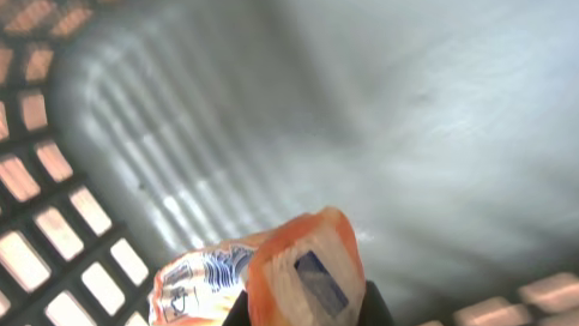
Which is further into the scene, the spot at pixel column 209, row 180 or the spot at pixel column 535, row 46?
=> the spot at pixel column 209, row 180
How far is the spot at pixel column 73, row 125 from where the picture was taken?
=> 22.6 cm
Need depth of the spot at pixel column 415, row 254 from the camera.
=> 22.3 cm
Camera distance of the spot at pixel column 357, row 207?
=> 22.1 cm
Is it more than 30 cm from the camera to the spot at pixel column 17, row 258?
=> no
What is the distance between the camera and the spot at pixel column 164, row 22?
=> 20.6 cm
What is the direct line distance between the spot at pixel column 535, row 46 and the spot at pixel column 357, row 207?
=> 12.1 cm
